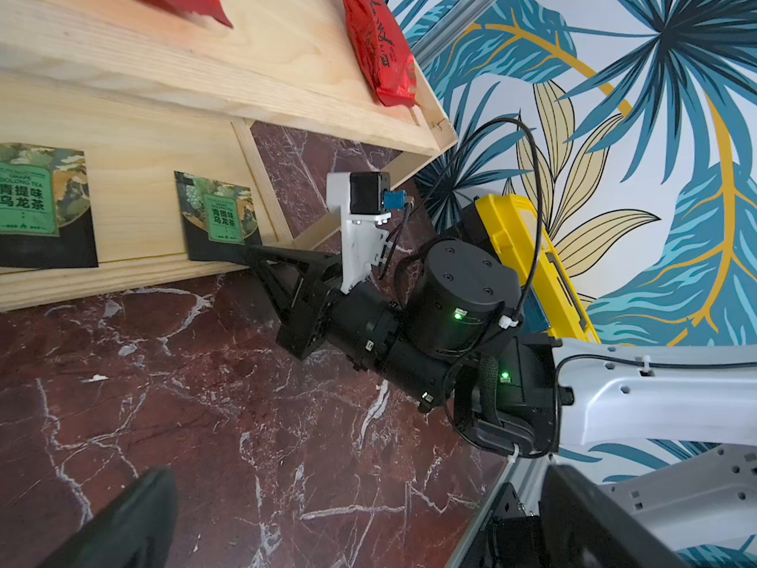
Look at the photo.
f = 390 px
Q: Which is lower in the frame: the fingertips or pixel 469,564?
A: Pixel 469,564.
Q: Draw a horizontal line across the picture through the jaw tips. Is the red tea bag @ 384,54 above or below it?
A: Above.
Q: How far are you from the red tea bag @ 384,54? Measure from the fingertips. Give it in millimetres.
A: Roughly 252 mm.
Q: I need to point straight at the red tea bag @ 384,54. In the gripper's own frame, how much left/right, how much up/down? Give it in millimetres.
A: Right by 18 mm, then up by 88 mm.
